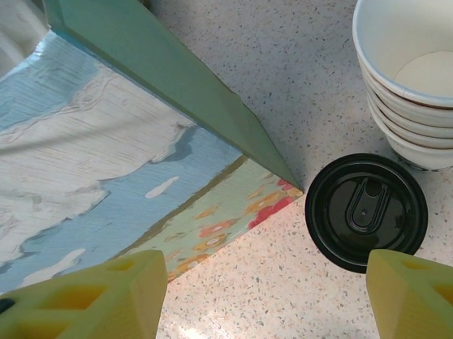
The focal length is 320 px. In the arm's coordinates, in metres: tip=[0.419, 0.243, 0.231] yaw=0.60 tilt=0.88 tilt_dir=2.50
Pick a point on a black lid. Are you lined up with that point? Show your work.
Black lid: pixel (365, 205)
Going straight down, the gripper lands at: (345, 265)
Offset right in the picture ≈ 0.019 m
Offset up in the picture ≈ 0.045 m
Picture right, in the arm's axes = (cos(yaw), sin(yaw)) = (cos(0.60), sin(0.60)) = (0.825, 0.565)
Picture up, in the arm's axes = (-sin(yaw), cos(yaw)) = (-0.565, 0.825)
Move = offset right * picture right + offset up * picture up = 0.019 * (0.825, 0.565) + 0.045 * (-0.565, 0.825) = (-0.010, 0.048) m
Target = tip + move = (0.419, 0.243) + (-0.010, 0.048) = (0.409, 0.291) m
Distance to move = sqrt((-0.010)^2 + 0.048^2) = 0.049 m
Lined up (within 0.02 m)? 0.049 >= 0.02, so no
